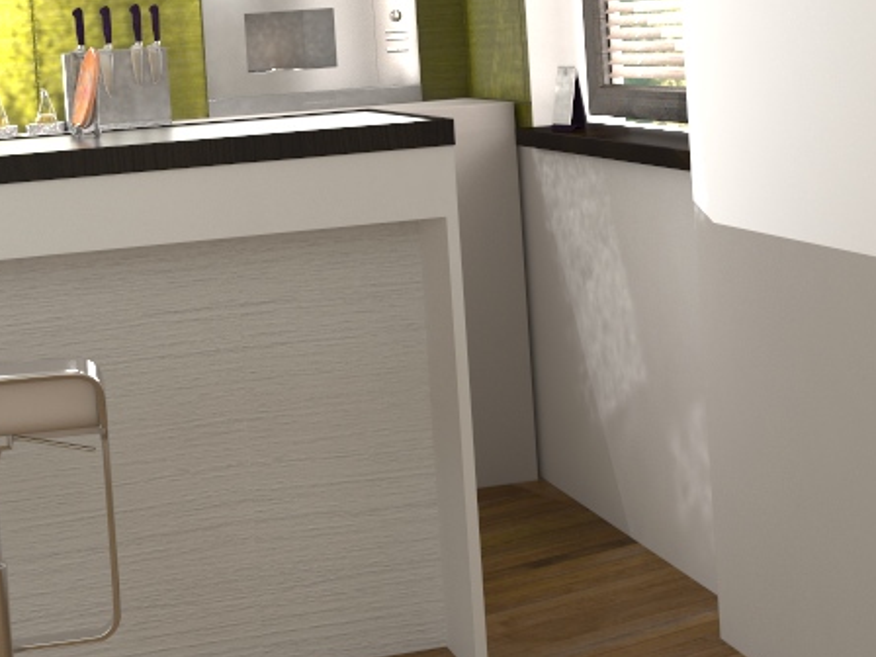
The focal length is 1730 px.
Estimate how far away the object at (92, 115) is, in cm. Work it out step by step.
Endpoints: (99, 70), (96, 138)
Actual size ~ 15.0 cm
Size in pixels = sqrt((99 - 96)**2 + (138 - 70)**2) = 68 px
Depth = focal length * actual size / size in pixels = 1730 * 15.0 / 68 = 381.6 cm
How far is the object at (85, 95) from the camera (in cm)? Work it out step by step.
Endpoints: (90, 48), (80, 131)
Actual size ~ 18.3 cm
Size in pixels = sqrt((90 - 80)**2 + (131 - 48)**2) = 84 px
Depth = focal length * actual size / size in pixels = 1730 * 18.3 / 84 = 376.9 cm
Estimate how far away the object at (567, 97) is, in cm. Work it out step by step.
Endpoints: (572, 65), (568, 129)
Actual size ~ 17.0 cm
Size in pixels = sqrt((572 - 568)**2 + (129 - 65)**2) = 64 px
Depth = focal length * actual size / size in pixels = 1730 * 17.0 / 64 = 459.5 cm
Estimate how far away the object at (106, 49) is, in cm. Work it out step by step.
Endpoints: (104, 5), (108, 94)
Actual size ~ 25.5 cm
Size in pixels = sqrt((108 - 104)**2 + (94 - 5)**2) = 89 px
Depth = focal length * actual size / size in pixels = 1730 * 25.5 / 89 = 495.7 cm
